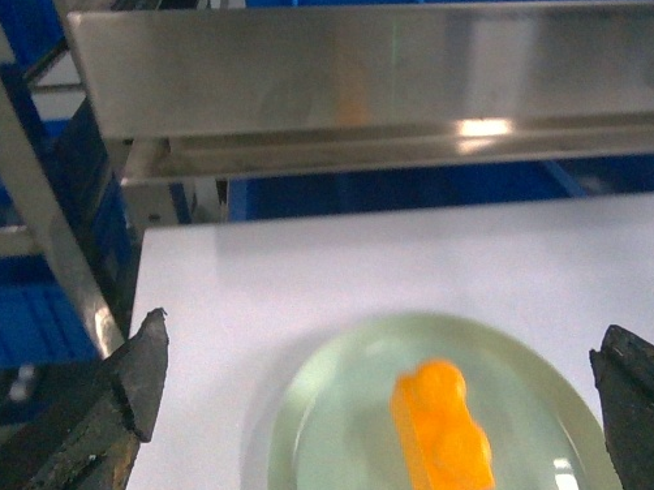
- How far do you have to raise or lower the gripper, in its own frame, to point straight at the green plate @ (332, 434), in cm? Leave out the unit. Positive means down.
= 17.1
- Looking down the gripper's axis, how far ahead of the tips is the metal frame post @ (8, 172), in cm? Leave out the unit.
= 33.2
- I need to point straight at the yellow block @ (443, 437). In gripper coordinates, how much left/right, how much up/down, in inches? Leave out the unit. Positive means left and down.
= [-1.7, 5.3]
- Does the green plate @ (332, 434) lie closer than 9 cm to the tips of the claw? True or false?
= False
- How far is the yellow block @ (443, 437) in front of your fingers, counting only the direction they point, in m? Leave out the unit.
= 0.087
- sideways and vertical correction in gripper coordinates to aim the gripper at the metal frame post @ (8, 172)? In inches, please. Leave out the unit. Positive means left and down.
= [11.1, 4.2]
